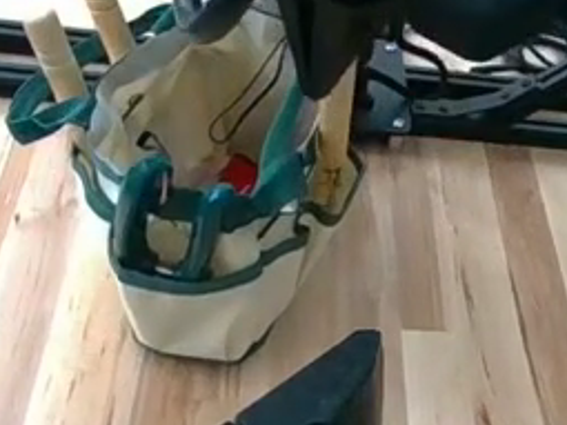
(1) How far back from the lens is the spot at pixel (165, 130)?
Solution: Depth: 485 mm.
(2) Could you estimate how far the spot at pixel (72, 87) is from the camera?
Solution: The camera is 415 mm from the spot at pixel (72, 87).
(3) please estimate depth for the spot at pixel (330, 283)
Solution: Around 522 mm.
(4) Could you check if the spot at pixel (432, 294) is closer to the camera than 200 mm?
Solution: no
